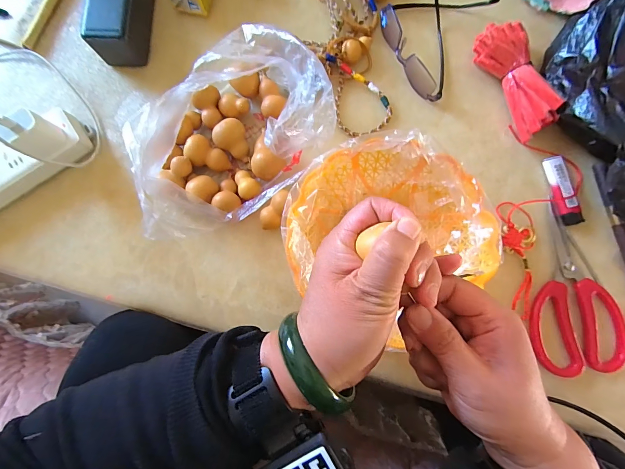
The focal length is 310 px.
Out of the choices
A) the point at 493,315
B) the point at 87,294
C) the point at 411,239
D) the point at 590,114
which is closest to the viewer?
the point at 411,239

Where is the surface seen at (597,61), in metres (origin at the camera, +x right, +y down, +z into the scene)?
(0.288, -0.176, 0.325)

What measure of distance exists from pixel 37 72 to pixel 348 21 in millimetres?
397

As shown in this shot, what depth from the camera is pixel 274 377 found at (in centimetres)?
19.5

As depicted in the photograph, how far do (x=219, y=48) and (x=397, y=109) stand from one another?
0.212 m

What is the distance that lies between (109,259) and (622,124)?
1.851 feet

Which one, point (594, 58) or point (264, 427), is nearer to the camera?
point (264, 427)

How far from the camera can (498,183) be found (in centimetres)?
37.6

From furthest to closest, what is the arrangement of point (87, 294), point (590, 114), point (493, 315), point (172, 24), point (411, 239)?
point (172, 24) → point (87, 294) → point (590, 114) → point (493, 315) → point (411, 239)

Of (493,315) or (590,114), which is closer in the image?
(493,315)

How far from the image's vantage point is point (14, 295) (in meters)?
0.660

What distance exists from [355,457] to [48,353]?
0.548 meters

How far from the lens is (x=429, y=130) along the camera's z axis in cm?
38.4

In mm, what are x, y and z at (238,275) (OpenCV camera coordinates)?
(-86, 48, 360)

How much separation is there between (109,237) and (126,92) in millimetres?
186

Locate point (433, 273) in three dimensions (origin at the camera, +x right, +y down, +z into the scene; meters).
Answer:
(0.077, 0.025, 0.201)

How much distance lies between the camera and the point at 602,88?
32.9cm

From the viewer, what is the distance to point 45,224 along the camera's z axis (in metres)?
0.366

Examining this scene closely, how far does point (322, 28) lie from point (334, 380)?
411 millimetres

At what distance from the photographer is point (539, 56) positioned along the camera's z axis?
0.390 metres

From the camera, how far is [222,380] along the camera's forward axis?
199mm

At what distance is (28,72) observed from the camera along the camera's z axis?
1.287 ft
